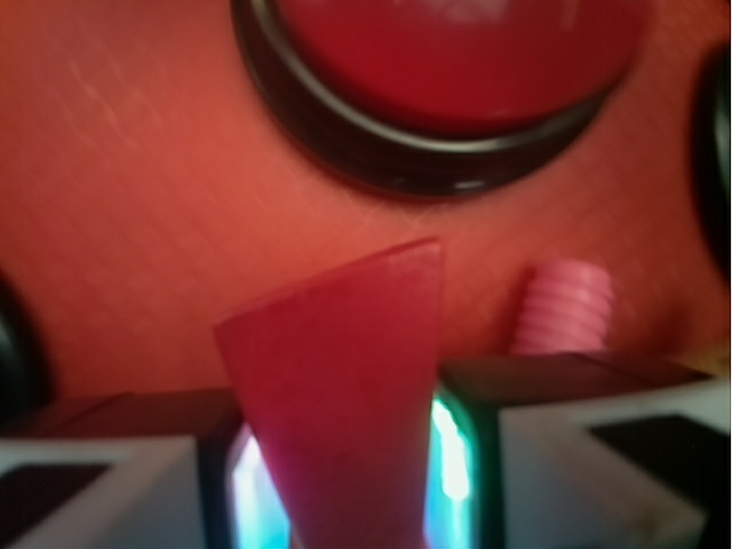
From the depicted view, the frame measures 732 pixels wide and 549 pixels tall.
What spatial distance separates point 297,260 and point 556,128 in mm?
60

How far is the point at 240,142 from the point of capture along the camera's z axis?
3.44 inches

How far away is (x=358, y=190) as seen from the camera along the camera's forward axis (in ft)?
0.293

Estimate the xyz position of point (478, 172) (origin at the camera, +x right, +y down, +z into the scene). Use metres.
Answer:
(0.026, -0.022, 0.075)

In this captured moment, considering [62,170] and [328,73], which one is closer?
[328,73]

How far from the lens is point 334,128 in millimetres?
71

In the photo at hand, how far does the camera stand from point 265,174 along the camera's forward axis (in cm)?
8.8

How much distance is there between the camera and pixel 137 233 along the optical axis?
0.293ft

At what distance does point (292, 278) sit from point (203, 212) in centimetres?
2.6

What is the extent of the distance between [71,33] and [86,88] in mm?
15

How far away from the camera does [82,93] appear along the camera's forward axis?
8.5 centimetres

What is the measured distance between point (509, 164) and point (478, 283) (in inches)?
1.19

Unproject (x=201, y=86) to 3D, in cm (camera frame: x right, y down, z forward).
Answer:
(-3.4, -4.5, 8.6)

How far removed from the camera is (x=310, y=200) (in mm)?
89

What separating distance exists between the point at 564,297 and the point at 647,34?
77 mm

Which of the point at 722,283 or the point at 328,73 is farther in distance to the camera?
the point at 722,283

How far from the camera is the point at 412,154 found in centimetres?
7.1

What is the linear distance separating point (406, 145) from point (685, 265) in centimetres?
8.6

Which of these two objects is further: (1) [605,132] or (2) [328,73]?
(1) [605,132]

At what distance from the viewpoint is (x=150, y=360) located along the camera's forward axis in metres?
0.093

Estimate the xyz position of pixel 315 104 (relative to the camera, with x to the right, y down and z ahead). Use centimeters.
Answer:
(-0.6, -3.2, 6.8)
